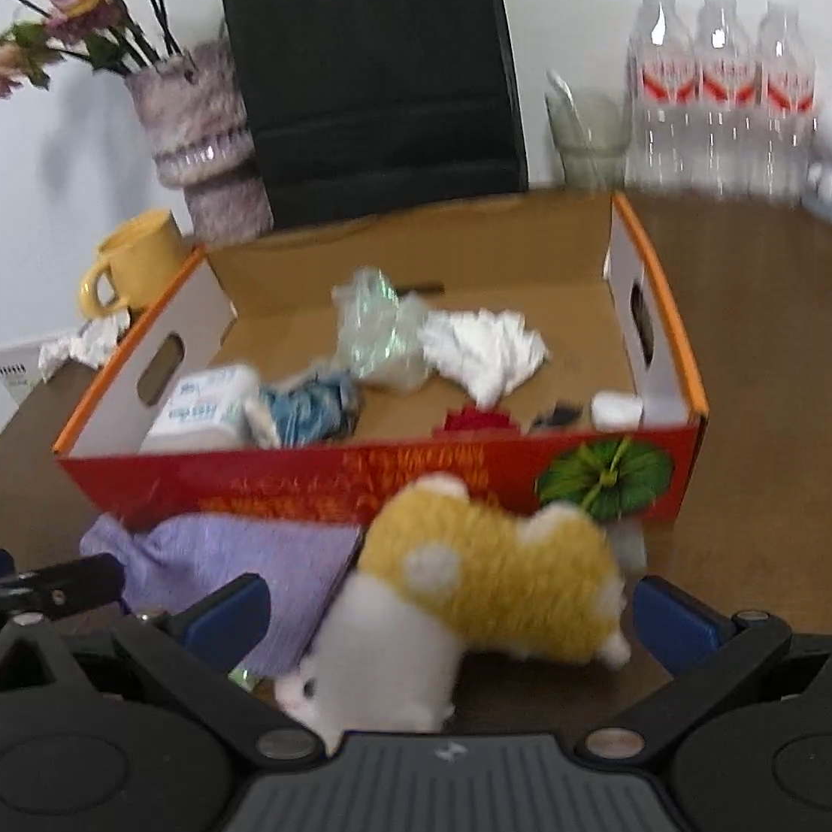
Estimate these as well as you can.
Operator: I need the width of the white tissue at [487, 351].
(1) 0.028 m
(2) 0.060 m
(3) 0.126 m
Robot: (2)
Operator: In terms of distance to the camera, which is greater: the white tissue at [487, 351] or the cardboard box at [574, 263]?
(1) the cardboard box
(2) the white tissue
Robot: (1)
